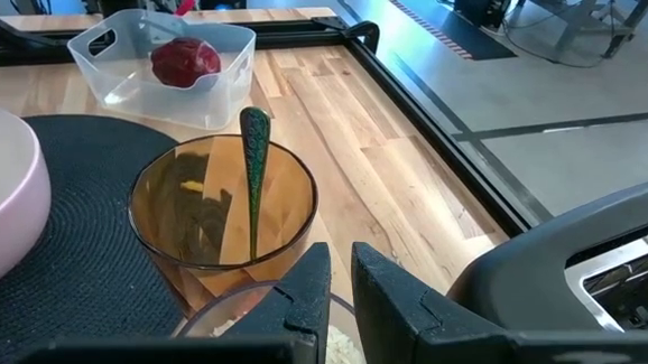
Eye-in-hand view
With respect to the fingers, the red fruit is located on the left.
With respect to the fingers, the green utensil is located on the left.
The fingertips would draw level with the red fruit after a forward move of 15.6 inches.
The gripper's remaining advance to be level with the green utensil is 4.1 inches.
